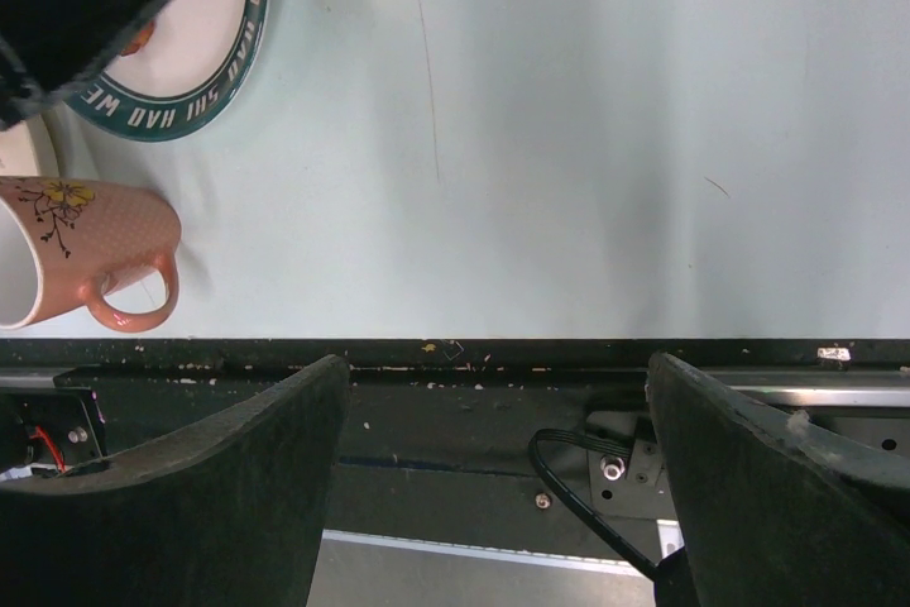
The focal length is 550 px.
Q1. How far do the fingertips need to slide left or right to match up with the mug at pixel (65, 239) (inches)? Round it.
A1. Should be 9 in left.

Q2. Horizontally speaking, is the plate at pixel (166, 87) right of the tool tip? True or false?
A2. False.

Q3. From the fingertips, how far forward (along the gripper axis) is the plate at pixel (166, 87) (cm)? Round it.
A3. About 23 cm, forward only.

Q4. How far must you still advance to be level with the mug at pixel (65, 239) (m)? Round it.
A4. 0.13 m in the pointing direction.

